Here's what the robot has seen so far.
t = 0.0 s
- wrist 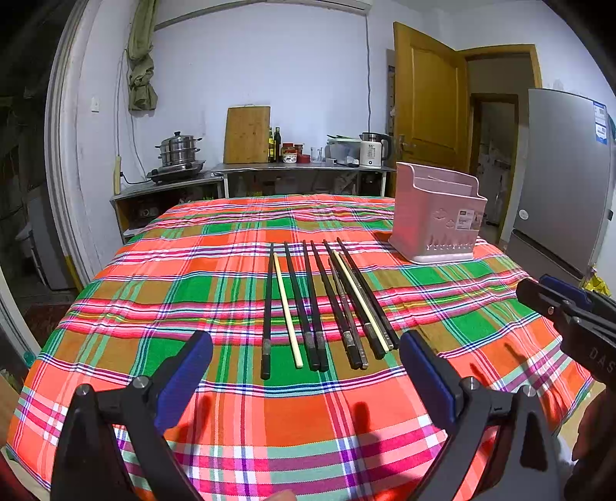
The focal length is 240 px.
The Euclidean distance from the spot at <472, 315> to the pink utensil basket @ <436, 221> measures 142 millimetres.
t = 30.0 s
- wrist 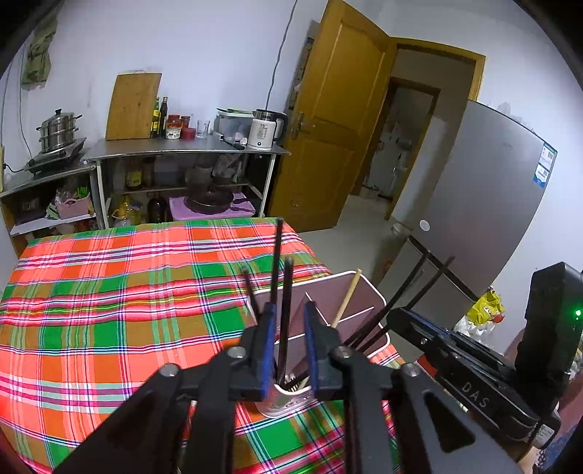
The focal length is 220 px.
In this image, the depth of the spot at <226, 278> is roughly 379 millimetres.
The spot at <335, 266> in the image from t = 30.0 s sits 1724 millimetres from the camera.
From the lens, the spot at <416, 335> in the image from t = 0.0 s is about 96 millimetres away.
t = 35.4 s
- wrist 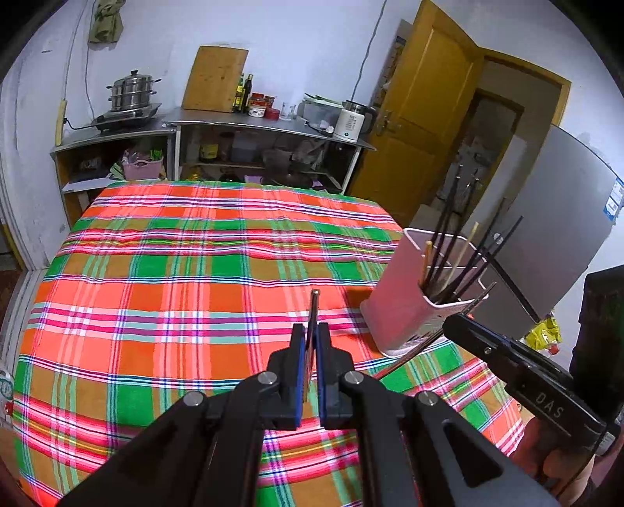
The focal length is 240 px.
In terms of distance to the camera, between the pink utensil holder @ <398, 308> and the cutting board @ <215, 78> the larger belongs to the cutting board.
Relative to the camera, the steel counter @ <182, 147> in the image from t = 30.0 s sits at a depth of 975 millimetres.
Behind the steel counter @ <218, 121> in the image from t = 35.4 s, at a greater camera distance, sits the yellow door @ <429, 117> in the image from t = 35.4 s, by 376 millimetres.
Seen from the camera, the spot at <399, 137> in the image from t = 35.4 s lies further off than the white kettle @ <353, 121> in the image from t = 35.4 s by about 248 millimetres.
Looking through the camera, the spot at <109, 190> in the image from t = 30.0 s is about 1010 millimetres away.
